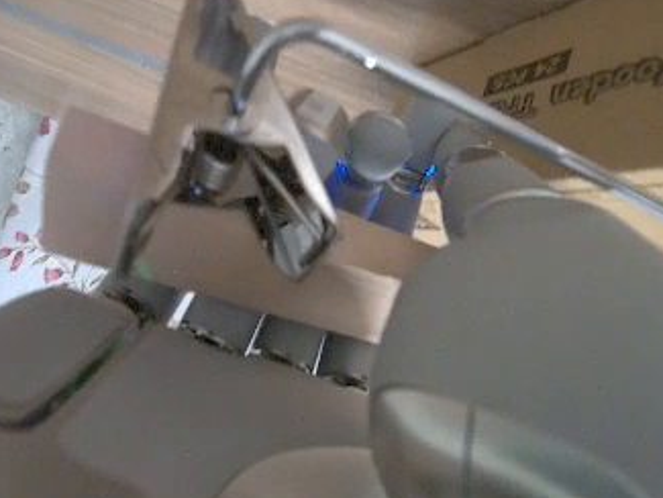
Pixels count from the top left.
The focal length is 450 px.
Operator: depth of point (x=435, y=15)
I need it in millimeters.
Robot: Approximately 202 mm.
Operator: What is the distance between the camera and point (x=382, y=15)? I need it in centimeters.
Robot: Approximately 21.1 cm.
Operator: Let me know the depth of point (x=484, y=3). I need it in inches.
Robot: Approximately 7.4 in.
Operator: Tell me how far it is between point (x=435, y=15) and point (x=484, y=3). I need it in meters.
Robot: Approximately 0.021 m.
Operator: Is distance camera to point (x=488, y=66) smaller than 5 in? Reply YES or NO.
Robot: NO.
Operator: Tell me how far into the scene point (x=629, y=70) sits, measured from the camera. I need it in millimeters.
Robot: Approximately 148 mm.
